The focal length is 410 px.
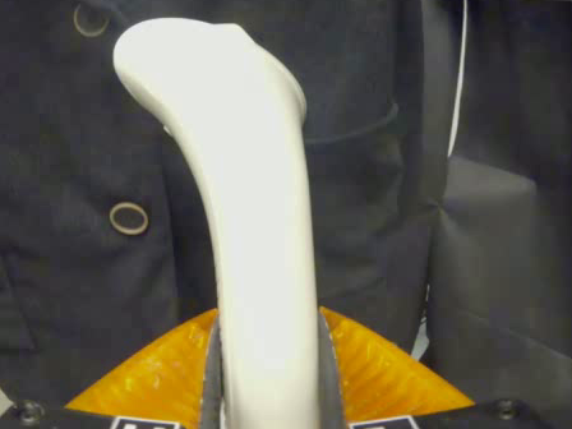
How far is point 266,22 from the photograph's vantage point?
7.99 inches

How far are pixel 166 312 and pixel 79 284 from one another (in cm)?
5.9

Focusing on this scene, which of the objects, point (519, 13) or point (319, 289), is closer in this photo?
point (319, 289)

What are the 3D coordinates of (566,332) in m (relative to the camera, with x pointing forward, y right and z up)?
(0.711, 0.608, -0.331)

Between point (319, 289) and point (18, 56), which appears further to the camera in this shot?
point (319, 289)

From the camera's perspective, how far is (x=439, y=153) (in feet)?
2.831

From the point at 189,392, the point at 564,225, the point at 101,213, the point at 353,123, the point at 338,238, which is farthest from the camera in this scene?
the point at 564,225

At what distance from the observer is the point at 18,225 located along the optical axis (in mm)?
200

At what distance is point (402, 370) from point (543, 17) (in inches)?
29.08

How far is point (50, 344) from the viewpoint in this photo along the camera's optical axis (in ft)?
0.775

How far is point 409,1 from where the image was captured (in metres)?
0.256

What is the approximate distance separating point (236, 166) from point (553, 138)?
716 mm

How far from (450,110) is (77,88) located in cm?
82.0

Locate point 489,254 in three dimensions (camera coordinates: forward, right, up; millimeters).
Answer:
(824, 444, -117)

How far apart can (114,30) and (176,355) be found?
0.172 m

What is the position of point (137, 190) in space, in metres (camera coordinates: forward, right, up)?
(0.215, -0.081, 0.013)

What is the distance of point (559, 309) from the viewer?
28.20 inches

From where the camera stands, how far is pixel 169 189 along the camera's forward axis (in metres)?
0.225

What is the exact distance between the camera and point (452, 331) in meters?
0.953

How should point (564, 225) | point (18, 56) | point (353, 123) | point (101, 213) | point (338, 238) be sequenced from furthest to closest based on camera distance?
point (564, 225) > point (338, 238) > point (353, 123) > point (101, 213) > point (18, 56)

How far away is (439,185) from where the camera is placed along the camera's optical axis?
89.1 centimetres

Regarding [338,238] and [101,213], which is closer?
[101,213]

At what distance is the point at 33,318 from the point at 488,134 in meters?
0.836
